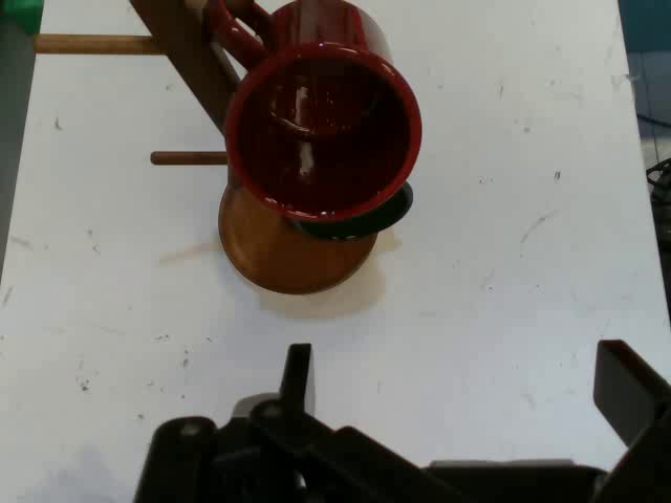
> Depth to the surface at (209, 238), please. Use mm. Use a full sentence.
The surface at (209, 238) appears at a camera distance of 591 mm.
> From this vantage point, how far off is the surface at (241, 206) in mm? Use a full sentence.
In this image, the depth of the surface at (241, 206) is roughly 571 mm.
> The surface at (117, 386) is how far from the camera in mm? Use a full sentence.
Seen from the camera, the surface at (117, 386) lies at a depth of 561 mm.
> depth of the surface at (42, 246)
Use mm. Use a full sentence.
The camera is separated from the surface at (42, 246) by 619 mm.
